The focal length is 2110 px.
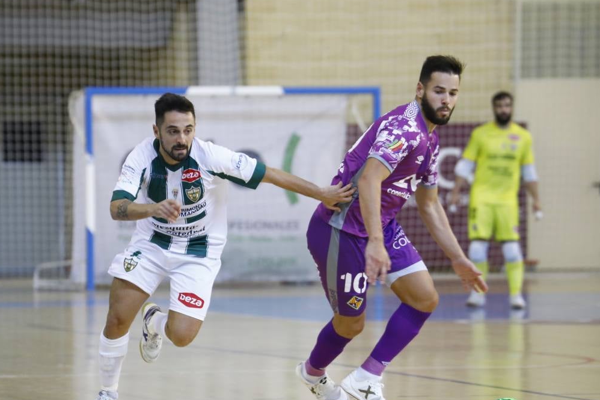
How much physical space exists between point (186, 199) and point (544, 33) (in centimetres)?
2622

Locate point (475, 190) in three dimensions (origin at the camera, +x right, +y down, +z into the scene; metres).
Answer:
(1.99, -0.11, 23.98)

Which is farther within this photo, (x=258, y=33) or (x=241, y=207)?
(x=258, y=33)

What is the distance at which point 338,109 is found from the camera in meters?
29.6

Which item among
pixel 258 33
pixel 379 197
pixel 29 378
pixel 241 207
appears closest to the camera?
pixel 379 197

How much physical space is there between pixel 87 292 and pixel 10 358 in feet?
39.8

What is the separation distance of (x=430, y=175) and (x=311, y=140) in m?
17.8

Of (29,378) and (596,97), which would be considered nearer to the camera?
(29,378)

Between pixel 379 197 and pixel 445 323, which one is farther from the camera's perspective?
pixel 445 323

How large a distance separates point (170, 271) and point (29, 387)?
2021 mm

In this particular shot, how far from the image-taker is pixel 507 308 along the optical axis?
23605mm

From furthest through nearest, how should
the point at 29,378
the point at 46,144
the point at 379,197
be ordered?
the point at 46,144
the point at 29,378
the point at 379,197

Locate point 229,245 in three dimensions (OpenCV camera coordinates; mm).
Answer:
(-966, 622, 29130)

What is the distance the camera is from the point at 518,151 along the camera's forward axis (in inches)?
934

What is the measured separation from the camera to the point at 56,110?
41761 mm

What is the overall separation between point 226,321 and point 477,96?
1592cm

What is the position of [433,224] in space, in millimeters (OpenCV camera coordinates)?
(743, 138, 11799)

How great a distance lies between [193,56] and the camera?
1422 inches

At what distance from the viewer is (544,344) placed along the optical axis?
1737cm

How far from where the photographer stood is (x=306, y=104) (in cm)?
2951

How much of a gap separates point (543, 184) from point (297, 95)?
841 cm

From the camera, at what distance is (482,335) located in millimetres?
18643

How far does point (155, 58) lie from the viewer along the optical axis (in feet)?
130
